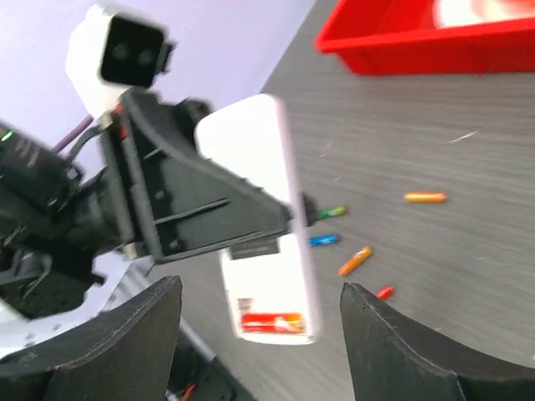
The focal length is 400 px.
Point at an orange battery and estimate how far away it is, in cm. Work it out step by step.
Pixel: (365, 252)
Edge pixels: (341, 274), (370, 248)
Apparent span = sqrt((370 - 341)**2 + (274 - 248)**2) = 39 px
Real span ~ 4.4 cm
Depth = focal length * real span / apparent span = 400 * 4.4 / 39 = 45.1 cm
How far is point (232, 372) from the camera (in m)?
0.502
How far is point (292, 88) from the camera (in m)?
0.682
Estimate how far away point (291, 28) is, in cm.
80.1
